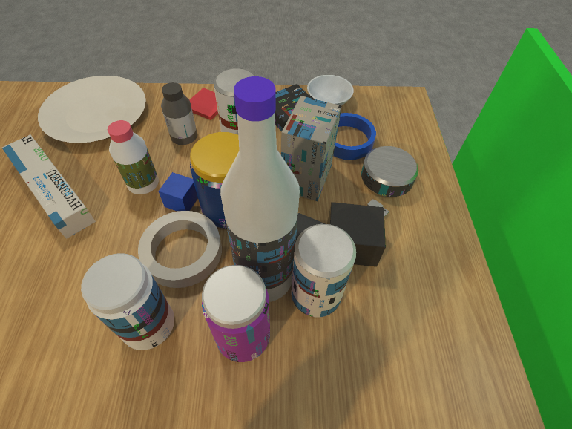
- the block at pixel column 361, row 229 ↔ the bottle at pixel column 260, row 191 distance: 21.3 cm.
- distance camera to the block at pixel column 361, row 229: 50.0 cm.
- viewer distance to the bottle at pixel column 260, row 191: 32.9 cm.
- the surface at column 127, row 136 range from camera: 51.6 cm.
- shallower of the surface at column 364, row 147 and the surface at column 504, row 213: The surface at column 364, row 147.
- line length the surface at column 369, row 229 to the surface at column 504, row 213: 40.5 cm.
